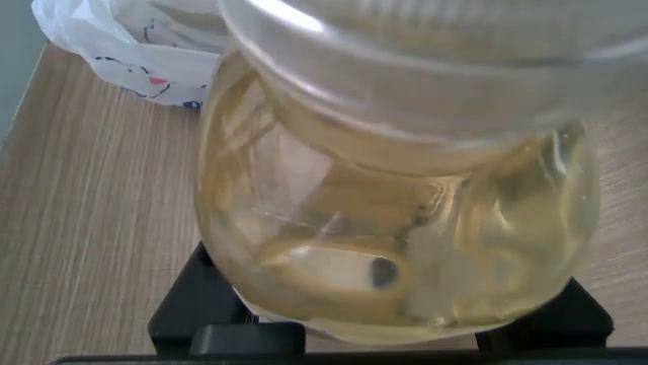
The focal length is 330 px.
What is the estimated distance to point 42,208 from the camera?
216 mm

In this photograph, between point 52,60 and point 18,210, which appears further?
point 52,60

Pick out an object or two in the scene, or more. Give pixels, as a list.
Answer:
- bottle (394, 223)

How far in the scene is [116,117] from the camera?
27.4 cm

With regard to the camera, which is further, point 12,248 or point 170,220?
point 170,220

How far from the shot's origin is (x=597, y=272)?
30.4 cm

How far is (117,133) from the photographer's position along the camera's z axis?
267 millimetres

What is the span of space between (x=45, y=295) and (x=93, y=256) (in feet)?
0.104

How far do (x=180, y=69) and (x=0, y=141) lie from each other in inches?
5.12

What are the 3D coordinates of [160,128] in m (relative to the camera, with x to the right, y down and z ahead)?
(-0.142, -0.046, 0.287)

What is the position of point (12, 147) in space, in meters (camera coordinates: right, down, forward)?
(-0.216, -0.024, 0.227)

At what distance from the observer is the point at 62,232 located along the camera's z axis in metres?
0.214

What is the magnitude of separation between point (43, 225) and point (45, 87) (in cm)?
12.0

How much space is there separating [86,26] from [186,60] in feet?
0.222

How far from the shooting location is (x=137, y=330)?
0.679 feet

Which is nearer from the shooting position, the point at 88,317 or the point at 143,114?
the point at 88,317

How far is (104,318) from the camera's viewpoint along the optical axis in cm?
20.2

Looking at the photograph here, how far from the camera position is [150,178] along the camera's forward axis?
260 mm
